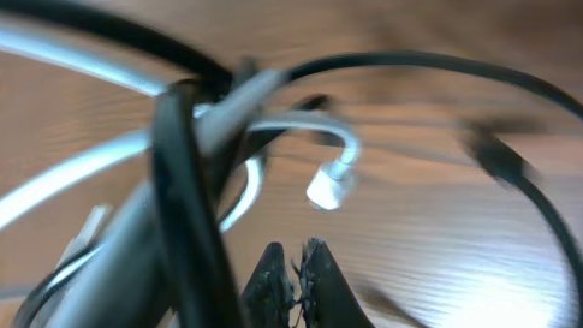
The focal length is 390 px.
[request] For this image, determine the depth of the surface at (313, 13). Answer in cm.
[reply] 25 cm.
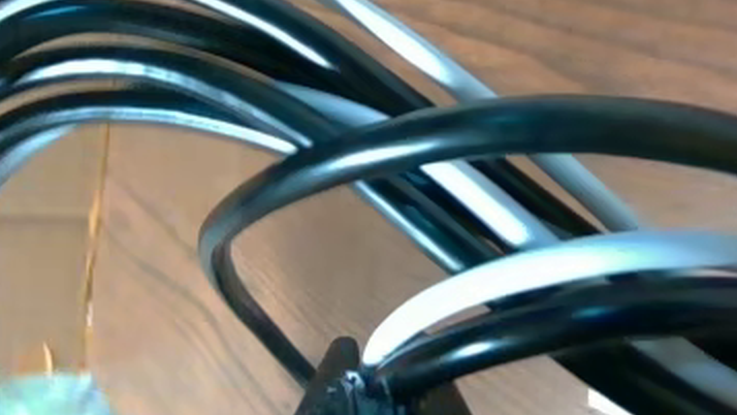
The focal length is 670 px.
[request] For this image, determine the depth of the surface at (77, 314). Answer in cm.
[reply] 88 cm.
